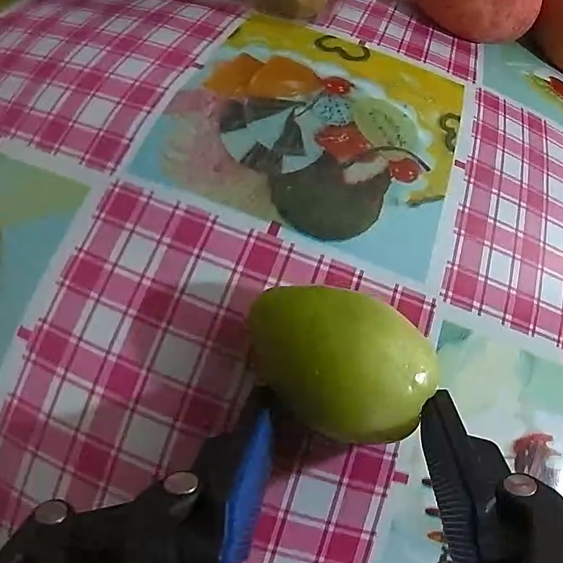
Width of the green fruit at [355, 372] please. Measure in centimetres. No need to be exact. About 4 centimetres
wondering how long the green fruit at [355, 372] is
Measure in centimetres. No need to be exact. About 5 centimetres
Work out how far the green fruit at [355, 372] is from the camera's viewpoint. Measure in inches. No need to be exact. About 4 inches
